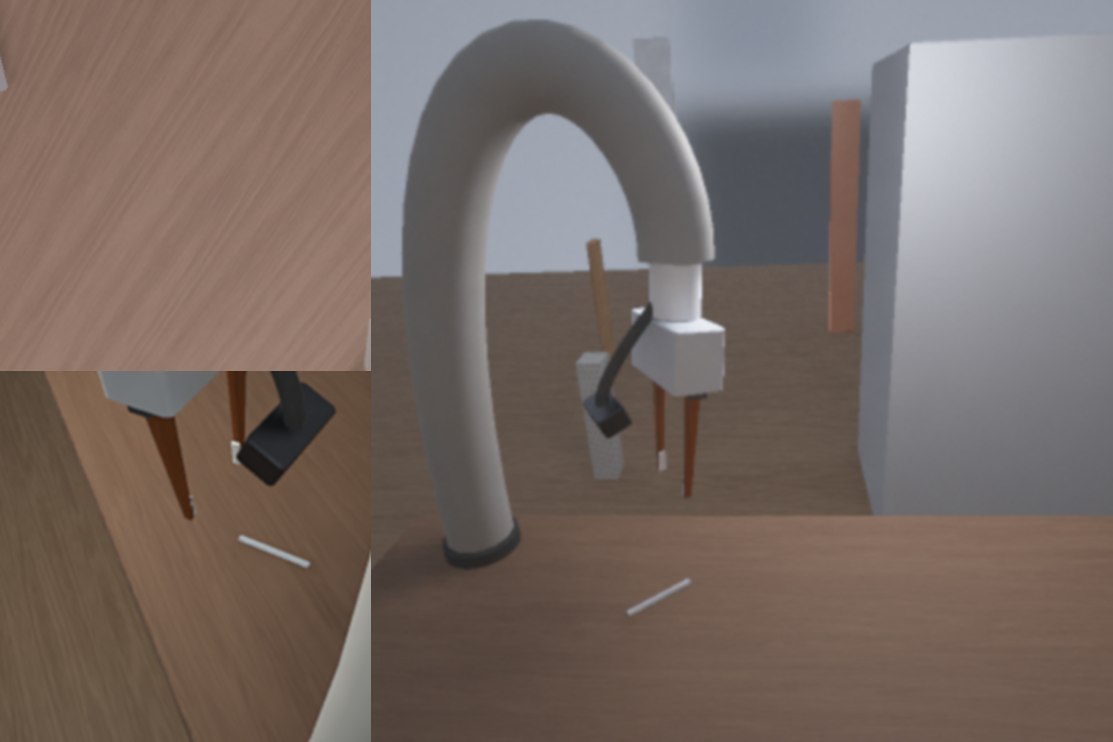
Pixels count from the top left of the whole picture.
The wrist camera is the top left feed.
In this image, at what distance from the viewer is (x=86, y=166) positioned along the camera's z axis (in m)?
0.207

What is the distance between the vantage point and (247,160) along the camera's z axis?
204mm

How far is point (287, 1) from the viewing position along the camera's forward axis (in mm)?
189

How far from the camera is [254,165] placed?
0.671ft

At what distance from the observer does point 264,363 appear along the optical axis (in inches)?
8.90

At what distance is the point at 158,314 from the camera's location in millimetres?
222
